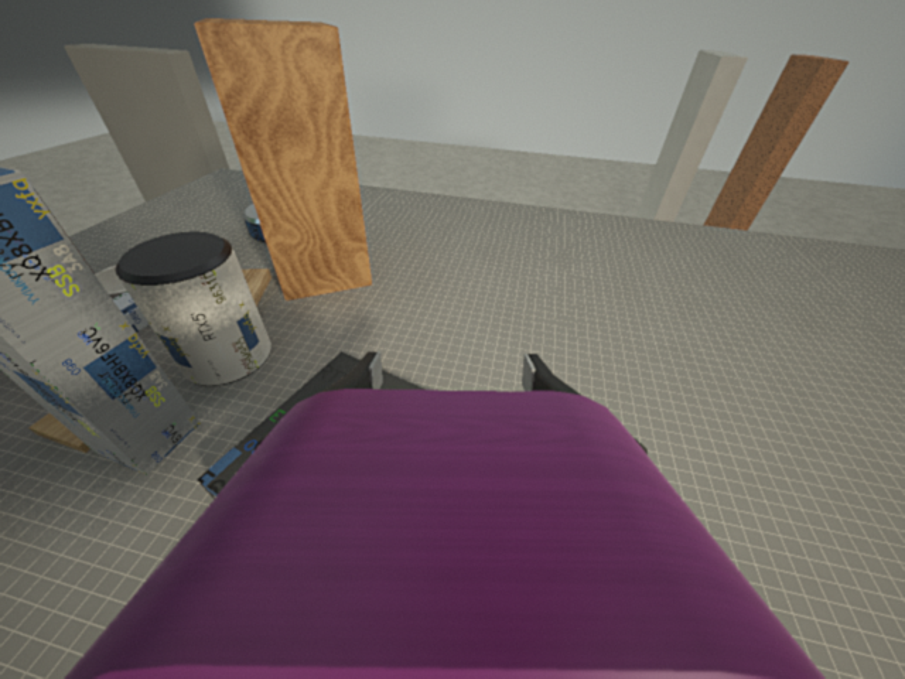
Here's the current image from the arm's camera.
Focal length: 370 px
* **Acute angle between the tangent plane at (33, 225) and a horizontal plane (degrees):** 90
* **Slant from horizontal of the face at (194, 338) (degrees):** 90
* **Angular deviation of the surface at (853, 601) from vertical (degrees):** 90
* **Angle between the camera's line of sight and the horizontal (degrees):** 42
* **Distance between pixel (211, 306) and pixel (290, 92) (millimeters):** 183
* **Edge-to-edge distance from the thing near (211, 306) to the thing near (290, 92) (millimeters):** 56
